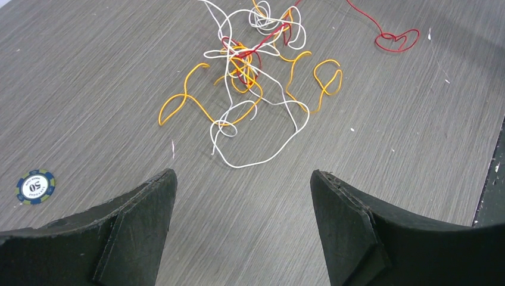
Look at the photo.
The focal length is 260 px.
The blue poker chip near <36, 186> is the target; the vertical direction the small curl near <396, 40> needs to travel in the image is down.
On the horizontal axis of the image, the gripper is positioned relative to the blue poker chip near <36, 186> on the right.
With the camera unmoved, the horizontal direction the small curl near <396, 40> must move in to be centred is left.
